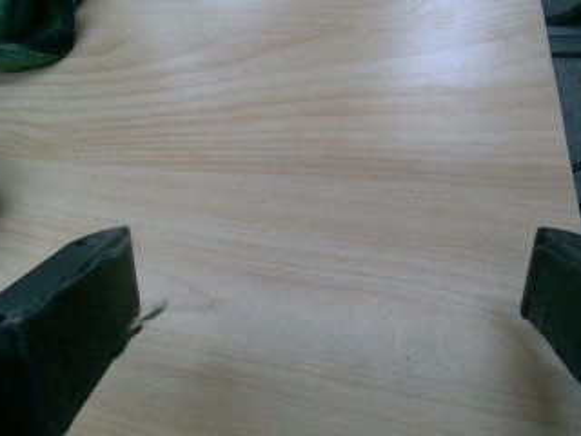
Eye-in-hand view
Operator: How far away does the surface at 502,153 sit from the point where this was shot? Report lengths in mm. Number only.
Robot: 131
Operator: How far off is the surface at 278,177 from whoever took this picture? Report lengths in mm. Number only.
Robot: 142
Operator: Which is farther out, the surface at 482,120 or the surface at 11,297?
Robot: surface at 482,120
